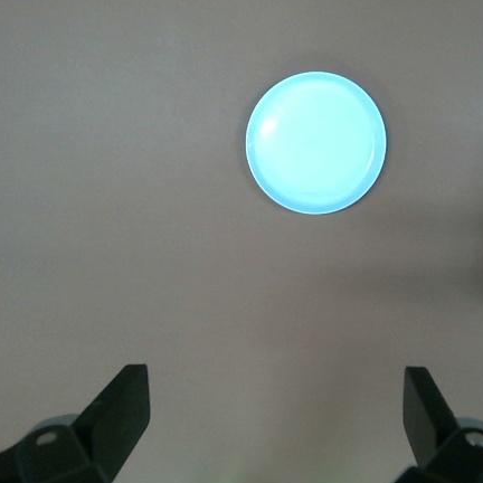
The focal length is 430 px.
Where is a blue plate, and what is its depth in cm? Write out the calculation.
Location: (315, 144)
Opposite edges: (315, 72), (315, 214)
Span in pixels = 214 − 72 = 142 px
Physical span ≈ 18.7 cm
Depth = focal length × physical span ÷ span in pixels = 430 × 18.7 ÷ 142 = 56.6 cm
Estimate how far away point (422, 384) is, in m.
0.13
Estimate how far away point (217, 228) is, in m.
0.61
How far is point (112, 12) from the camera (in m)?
0.57
